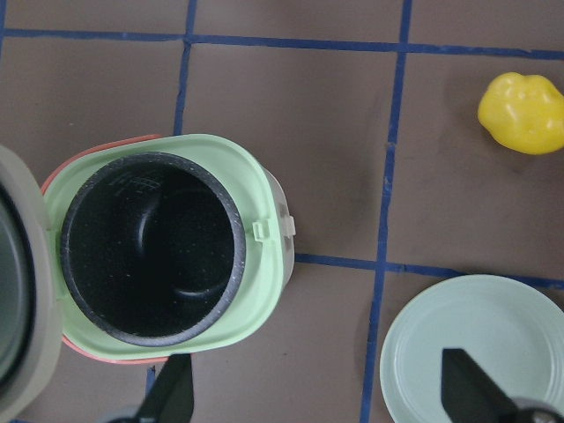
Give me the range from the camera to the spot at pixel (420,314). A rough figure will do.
~17in
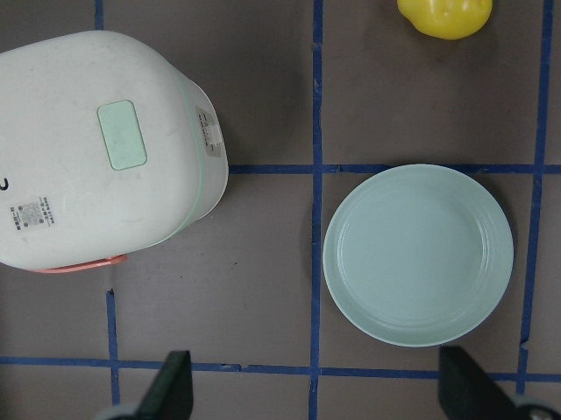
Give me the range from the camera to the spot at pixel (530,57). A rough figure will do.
~17in
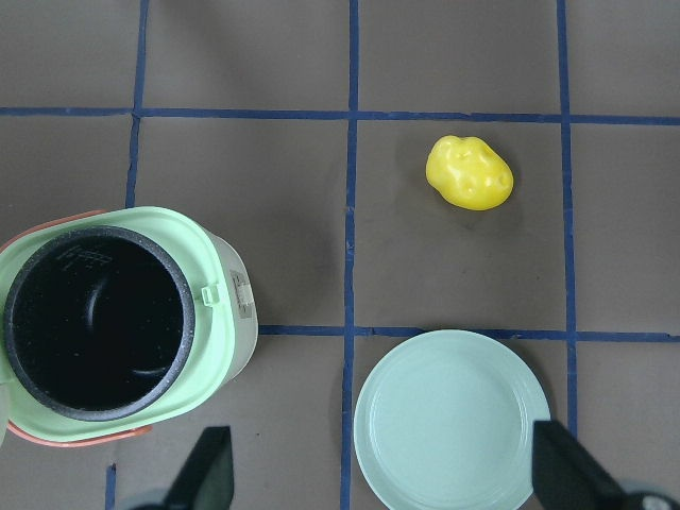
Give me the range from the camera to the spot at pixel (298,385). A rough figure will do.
~21in
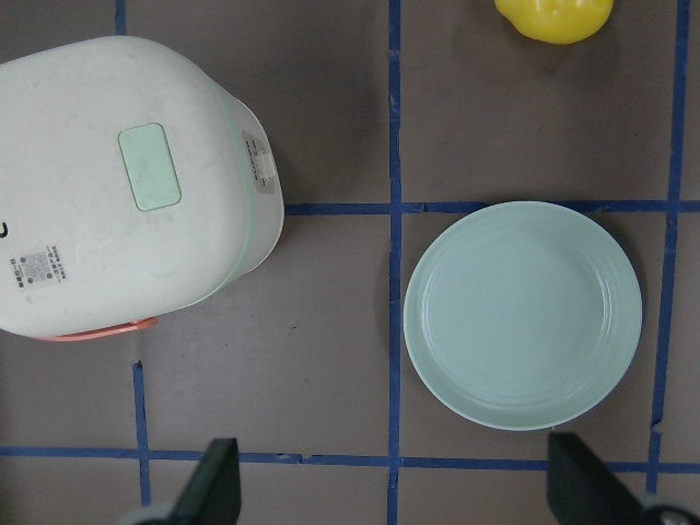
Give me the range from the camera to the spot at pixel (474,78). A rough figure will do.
~17in
